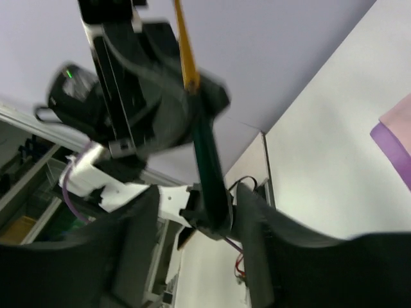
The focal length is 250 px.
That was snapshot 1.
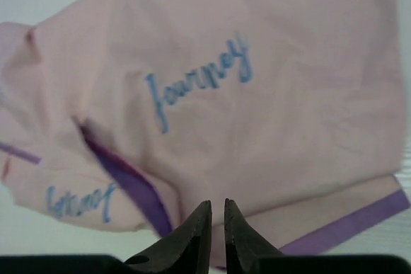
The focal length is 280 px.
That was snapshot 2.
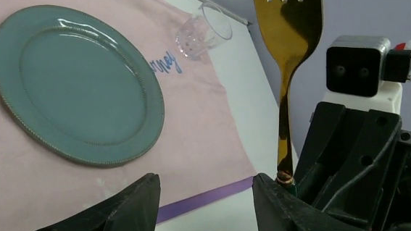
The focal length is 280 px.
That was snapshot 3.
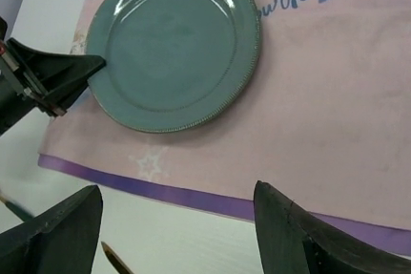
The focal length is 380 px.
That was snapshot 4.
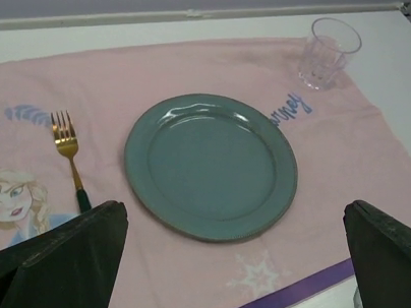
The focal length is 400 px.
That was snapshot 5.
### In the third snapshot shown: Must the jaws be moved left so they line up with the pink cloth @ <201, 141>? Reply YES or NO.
YES

